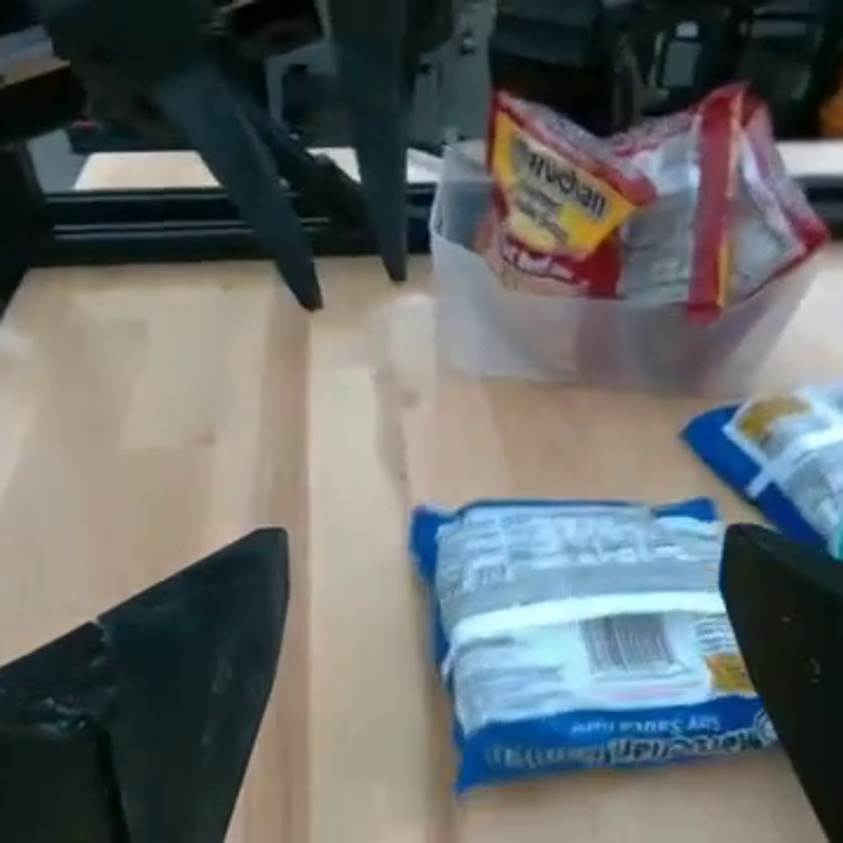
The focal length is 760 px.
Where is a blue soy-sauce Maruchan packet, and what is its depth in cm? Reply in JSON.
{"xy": [591, 663], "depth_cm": 24.9}
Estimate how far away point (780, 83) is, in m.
2.675
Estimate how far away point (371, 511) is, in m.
0.343
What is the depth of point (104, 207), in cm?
52.0
